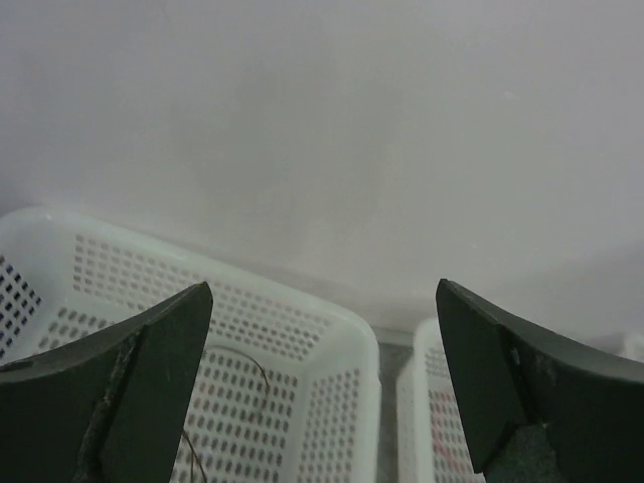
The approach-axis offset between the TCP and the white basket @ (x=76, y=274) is 13.9 cm.
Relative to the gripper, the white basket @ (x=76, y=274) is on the left.
